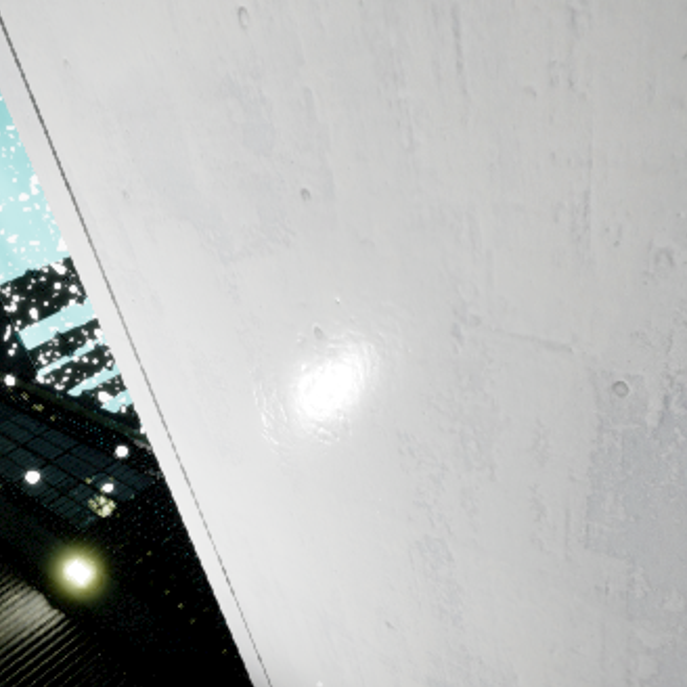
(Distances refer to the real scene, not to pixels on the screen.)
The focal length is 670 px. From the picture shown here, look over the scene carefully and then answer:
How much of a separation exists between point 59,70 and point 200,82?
0.85 metres

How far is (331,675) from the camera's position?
3735 mm

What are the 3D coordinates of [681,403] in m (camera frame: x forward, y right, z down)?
(1.59, 0.79, 0.15)

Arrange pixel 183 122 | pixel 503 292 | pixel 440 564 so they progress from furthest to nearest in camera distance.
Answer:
pixel 440 564 → pixel 183 122 → pixel 503 292

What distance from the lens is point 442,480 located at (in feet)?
7.48

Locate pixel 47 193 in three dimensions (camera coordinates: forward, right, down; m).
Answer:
(3.24, -1.41, -0.69)

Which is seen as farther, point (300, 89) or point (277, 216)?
point (277, 216)

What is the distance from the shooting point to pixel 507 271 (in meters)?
1.75

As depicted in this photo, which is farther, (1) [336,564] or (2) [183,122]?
(1) [336,564]

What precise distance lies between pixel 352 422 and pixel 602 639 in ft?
3.64

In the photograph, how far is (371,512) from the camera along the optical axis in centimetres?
266

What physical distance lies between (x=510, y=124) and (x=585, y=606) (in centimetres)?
148

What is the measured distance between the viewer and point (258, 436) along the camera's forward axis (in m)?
2.99

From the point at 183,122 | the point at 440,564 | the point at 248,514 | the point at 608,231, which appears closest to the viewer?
the point at 608,231

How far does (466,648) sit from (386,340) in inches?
55.6

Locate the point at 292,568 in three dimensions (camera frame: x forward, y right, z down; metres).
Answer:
(3.41, -0.27, 1.20)

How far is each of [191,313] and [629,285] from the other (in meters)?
1.85

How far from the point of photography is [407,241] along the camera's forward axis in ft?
6.31

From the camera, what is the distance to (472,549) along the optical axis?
7.68ft

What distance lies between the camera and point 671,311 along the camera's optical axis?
1.52m

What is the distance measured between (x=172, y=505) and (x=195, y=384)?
22.5 ft

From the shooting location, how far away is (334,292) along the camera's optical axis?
222cm

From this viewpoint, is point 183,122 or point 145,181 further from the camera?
point 145,181
